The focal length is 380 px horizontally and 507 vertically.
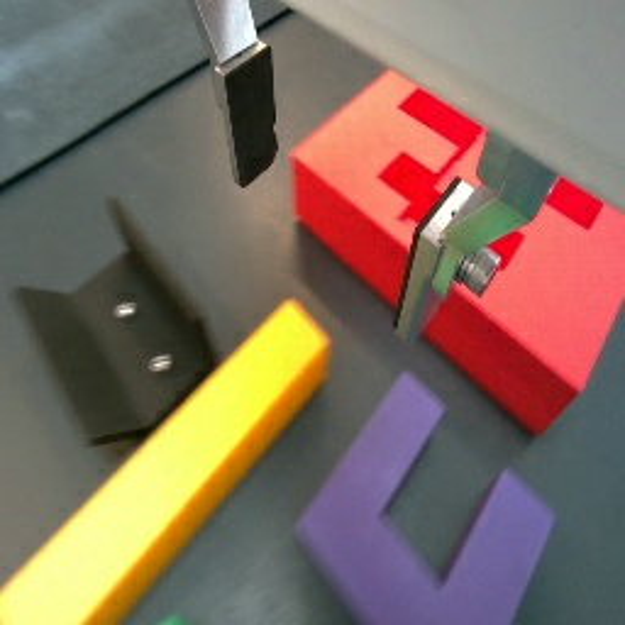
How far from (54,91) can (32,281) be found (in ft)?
0.543

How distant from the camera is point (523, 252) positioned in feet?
0.838

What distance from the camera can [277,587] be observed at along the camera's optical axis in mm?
217

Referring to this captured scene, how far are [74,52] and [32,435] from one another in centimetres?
30.4

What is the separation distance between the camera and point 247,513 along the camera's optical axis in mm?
235

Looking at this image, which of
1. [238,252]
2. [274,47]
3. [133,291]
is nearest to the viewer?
[133,291]

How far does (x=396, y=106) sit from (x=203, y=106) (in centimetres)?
22.0

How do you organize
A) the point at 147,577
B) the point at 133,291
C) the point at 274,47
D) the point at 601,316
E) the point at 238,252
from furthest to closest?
1. the point at 274,47
2. the point at 238,252
3. the point at 133,291
4. the point at 601,316
5. the point at 147,577

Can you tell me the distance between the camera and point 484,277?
0.124m

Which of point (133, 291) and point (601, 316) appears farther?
point (133, 291)

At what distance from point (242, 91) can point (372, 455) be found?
0.523 feet

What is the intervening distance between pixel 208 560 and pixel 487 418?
0.636ft

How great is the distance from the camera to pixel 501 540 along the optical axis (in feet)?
0.655

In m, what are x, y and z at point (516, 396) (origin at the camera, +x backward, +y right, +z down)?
(-0.247, 0.138, 0.042)

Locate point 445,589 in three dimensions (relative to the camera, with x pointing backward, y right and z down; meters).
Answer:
(-0.190, 0.070, 0.105)

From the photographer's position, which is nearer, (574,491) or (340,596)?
(340,596)

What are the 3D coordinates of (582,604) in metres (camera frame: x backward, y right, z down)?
(-0.212, 0.155, 0.123)

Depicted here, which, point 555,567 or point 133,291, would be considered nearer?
point 555,567

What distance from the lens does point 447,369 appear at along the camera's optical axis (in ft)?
0.911

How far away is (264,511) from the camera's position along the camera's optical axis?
0.774 feet

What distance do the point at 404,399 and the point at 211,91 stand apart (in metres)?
0.355

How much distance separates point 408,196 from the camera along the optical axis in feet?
1.011

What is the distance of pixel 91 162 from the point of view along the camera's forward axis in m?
0.387
